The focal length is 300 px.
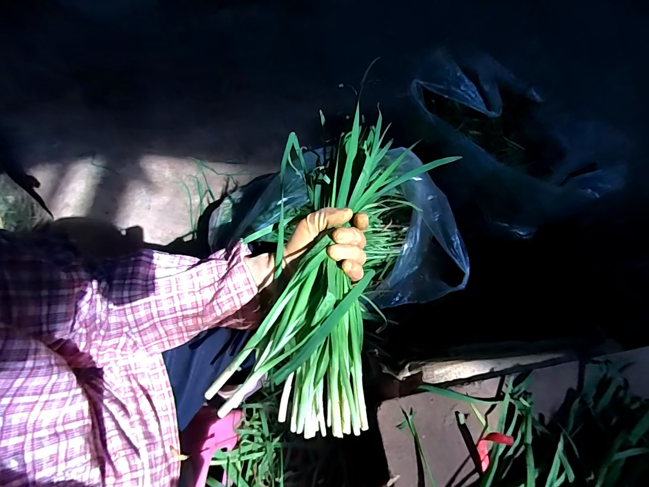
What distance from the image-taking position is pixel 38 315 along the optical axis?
238 mm

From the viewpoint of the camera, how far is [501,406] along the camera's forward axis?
413 mm

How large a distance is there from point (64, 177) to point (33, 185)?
9.2 centimetres

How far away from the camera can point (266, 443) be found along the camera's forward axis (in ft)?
2.032

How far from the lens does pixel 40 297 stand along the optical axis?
0.795ft

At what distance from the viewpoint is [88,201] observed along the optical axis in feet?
3.340

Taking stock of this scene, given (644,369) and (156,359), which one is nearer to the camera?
(156,359)

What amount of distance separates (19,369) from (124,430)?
17.0 cm

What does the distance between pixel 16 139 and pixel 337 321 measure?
55.98 inches

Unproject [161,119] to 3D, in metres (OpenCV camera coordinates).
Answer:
(-0.649, -0.490, 1.209)

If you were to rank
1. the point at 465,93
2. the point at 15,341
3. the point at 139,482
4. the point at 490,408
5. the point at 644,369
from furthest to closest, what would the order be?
the point at 465,93, the point at 644,369, the point at 490,408, the point at 139,482, the point at 15,341

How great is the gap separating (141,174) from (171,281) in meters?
0.905

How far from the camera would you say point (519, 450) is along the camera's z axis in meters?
0.387

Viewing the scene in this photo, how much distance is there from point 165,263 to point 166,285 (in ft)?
0.111

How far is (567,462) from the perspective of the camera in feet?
1.182

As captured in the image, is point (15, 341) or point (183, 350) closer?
point (15, 341)

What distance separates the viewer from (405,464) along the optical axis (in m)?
0.381

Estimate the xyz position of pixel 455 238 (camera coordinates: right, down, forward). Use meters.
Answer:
(0.261, -0.010, 0.610)

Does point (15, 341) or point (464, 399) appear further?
point (464, 399)

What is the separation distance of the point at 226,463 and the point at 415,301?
20.31 inches

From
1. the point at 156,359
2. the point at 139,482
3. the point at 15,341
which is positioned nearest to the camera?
the point at 15,341

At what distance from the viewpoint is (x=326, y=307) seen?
0.284m

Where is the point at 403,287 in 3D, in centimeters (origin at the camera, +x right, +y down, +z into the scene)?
(19.2, 10.8, 74.2)
